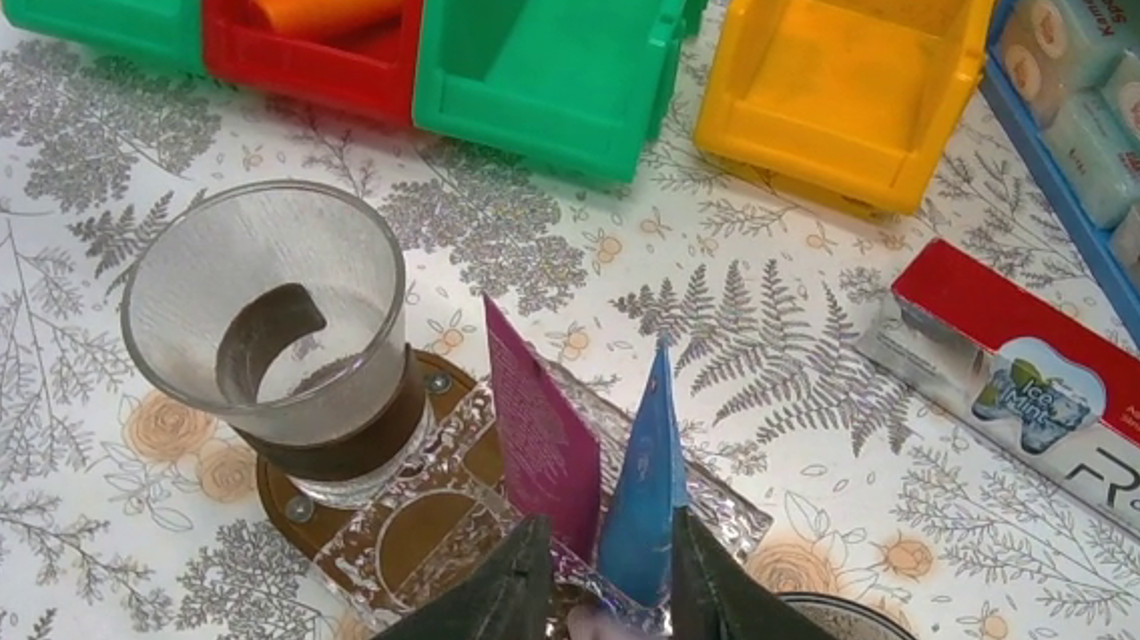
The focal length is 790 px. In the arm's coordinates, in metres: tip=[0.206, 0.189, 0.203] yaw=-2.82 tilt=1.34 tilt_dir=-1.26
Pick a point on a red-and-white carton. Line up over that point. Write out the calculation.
Red-and-white carton: at (1050, 392)
Going straight down, the gripper lands at: (606, 634)
Gap right in the picture ~ 0.189 m
Gap up in the picture ~ 0.114 m
Picture right, in the arm's axes = (cos(yaw), sin(yaw)) = (cos(-2.82), sin(-2.82)) = (-0.949, -0.316)
Picture up, in the arm's axes = (-sin(yaw), cos(yaw)) = (0.316, -0.949)
Move = gap right * picture right + gap up * picture up = 0.189 * (-0.949, -0.316) + 0.114 * (0.316, -0.949) = (-0.143, -0.168) m
New position = tip + move = (0.206, 0.189) + (-0.143, -0.168) = (0.063, 0.021) m
Distance to move = sqrt((-0.143)**2 + (-0.168)**2) = 0.221 m
Lined up before the move (within 0.02 m)? 0.221 >= 0.02, so no
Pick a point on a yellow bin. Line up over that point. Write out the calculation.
Yellow bin: at (845, 73)
Going straight down, the gripper lands at: (606, 634)
Gap right in the picture ~ 0.142 m
Gap up in the picture ~ 0.351 m
Picture right, in the arm's axes = (cos(yaw), sin(yaw)) = (cos(-2.82), sin(-2.82)) = (-0.949, -0.316)
Picture up, in the arm's axes = (-sin(yaw), cos(yaw)) = (0.316, -0.949)
Move = gap right * picture right + gap up * picture up = 0.142 * (-0.949, -0.316) + 0.351 * (0.316, -0.949) = (-0.024, -0.378) m
New position = tip + move = (0.206, 0.189) + (-0.024, -0.378) = (0.182, -0.189) m
Distance to move = sqrt((-0.024)**2 + (-0.378)**2) = 0.379 m
Lined up before the move (within 0.02 m)? 0.379 >= 0.02, so no
